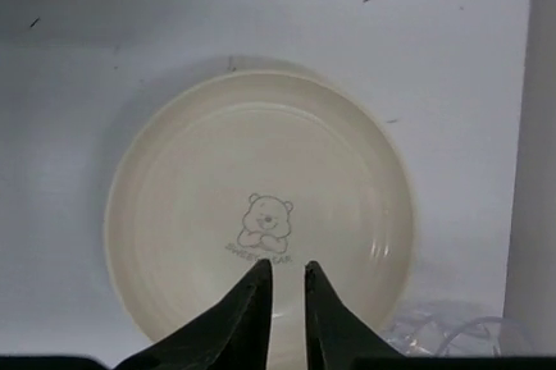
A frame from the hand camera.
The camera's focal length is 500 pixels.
Forward distance along the tool axis, fingertips to the cream-white plate located at (260, 164) (cm)? -> 15.2 centimetres
How much do the fingers need to go left or right to get in line with the cream-white plate located at (260, 164) (cm)? -> left: 2.6 centimetres
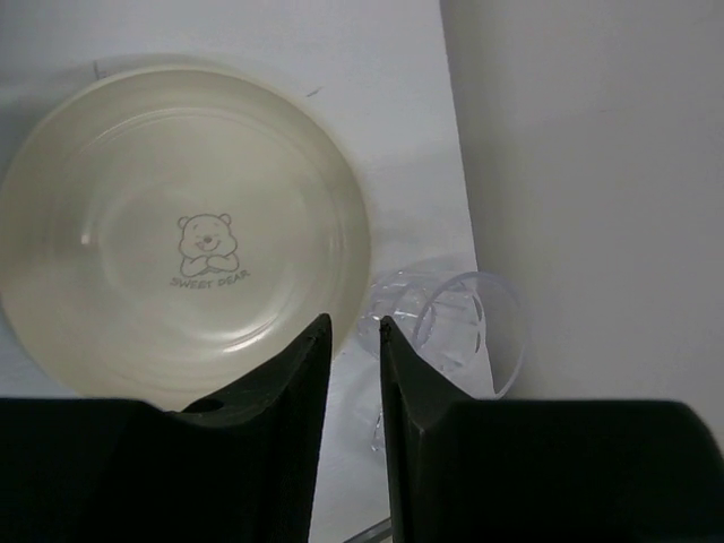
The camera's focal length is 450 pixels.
Forward distance along the tool axis, fingertips to the cream-white plate located at (184, 221) (cm)? -> 10.5 centimetres
How much do the fingers need to go left or right to get in line with the cream-white plate located at (184, 221) (cm)? -> left: 10.4 centimetres
